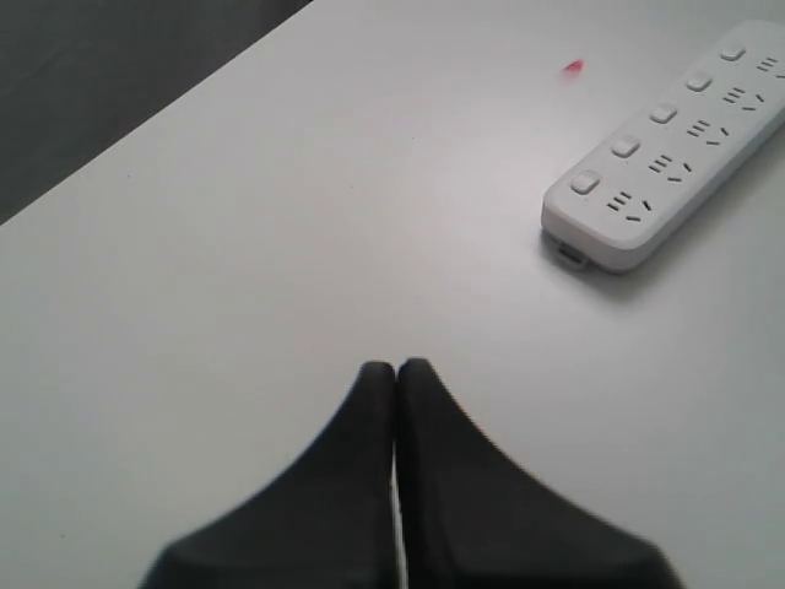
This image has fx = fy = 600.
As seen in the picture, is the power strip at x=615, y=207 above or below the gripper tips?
Above.

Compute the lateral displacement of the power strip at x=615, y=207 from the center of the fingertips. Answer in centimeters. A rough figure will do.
14 cm right.

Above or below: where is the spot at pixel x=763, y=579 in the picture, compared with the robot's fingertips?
Below.

